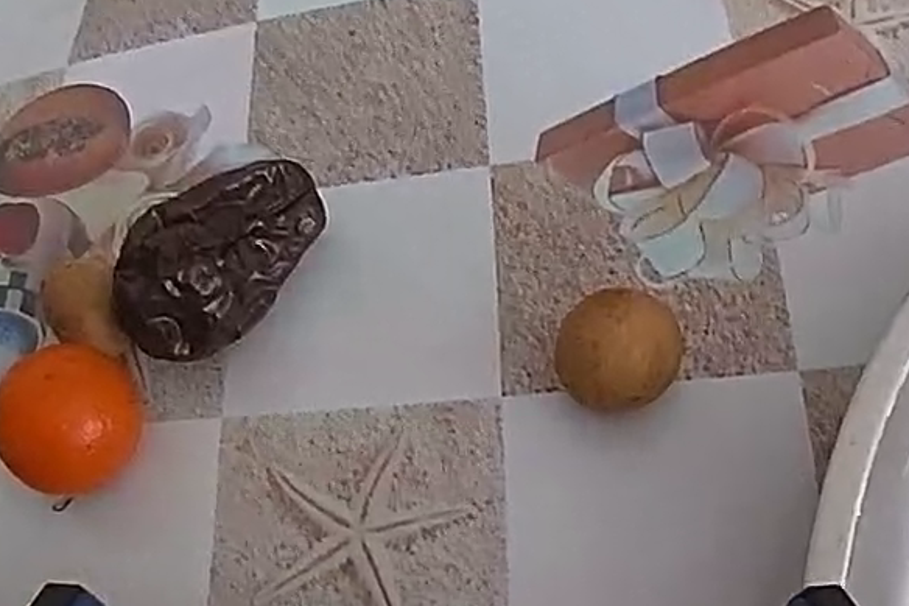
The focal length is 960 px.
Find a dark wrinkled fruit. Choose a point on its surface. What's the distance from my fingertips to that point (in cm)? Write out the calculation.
Where the fingertips would meet: pixel (444, 603), depth: about 12.9 cm
Dark wrinkled fruit: pixel (203, 264), depth: about 20.3 cm
Forward = object depth - fingertip depth = 20.3 - 12.9 = 7.4 cm
Right of the fingertips: about -5.2 cm
Down from the fingertips: about -5.3 cm
Straight-line distance = sqrt(forward^2 + right^2 + down^2) = sqrt(7.4^2 + (-5.2)^2 + (-5.3)^2) = 10.5 cm
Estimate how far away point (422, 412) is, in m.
0.21
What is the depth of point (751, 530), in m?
0.18
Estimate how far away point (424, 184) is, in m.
0.23
